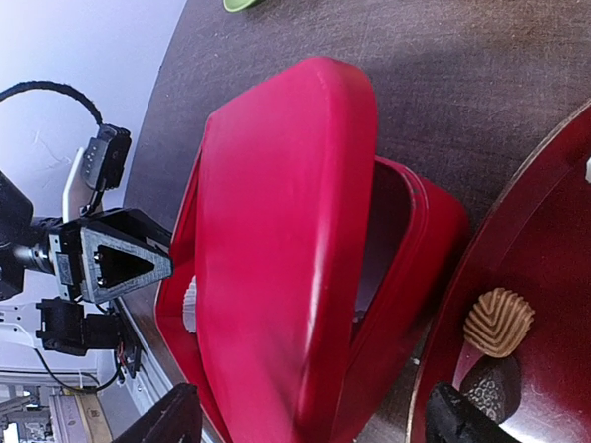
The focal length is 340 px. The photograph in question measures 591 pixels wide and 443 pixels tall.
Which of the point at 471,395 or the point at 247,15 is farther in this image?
the point at 247,15

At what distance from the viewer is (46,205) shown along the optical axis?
0.563 m

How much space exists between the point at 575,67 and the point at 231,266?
0.194 meters

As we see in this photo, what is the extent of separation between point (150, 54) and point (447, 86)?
0.680 metres

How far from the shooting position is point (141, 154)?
574 millimetres

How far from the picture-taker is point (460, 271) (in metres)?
0.125

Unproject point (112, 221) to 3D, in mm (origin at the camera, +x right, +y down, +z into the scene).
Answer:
(-162, 0, 270)

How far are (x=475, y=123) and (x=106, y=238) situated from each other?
258 mm

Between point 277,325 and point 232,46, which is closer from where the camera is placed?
point 277,325

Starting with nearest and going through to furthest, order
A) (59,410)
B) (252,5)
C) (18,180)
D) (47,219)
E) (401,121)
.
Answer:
(401,121)
(47,219)
(252,5)
(18,180)
(59,410)

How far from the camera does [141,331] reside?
456 mm

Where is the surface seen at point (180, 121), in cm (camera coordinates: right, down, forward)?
(-16.1, -13.9, 44.3)

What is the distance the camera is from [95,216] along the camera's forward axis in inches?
10.16

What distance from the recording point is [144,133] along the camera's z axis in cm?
58.8

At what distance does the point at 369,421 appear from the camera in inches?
6.70

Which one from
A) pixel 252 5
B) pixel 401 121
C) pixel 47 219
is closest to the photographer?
pixel 401 121

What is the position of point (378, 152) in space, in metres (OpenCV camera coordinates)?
(0.050, -0.042, 0.198)

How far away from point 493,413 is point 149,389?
451mm

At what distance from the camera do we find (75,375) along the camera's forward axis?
2.123ft

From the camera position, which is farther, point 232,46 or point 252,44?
point 232,46

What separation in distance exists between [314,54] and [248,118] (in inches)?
6.16

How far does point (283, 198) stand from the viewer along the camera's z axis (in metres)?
0.100

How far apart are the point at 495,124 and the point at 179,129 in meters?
0.404
